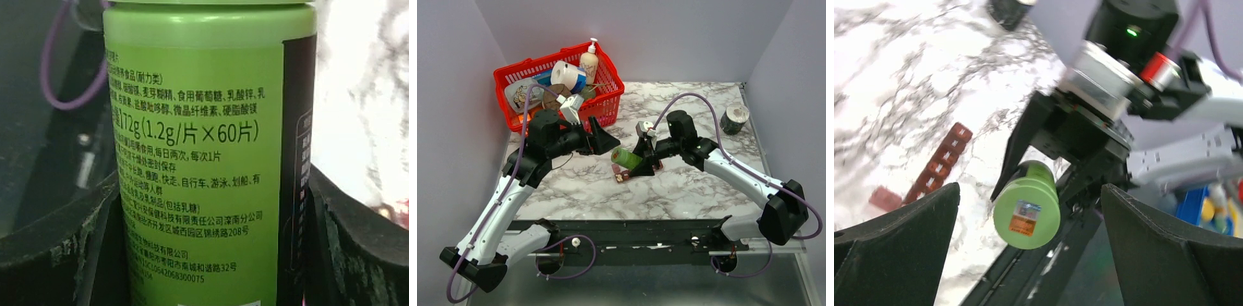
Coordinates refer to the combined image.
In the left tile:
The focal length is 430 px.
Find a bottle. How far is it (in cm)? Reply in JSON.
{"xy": [207, 122], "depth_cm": 8.3}
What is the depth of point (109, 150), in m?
0.423
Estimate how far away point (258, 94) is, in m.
0.083
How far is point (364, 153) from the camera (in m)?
0.370
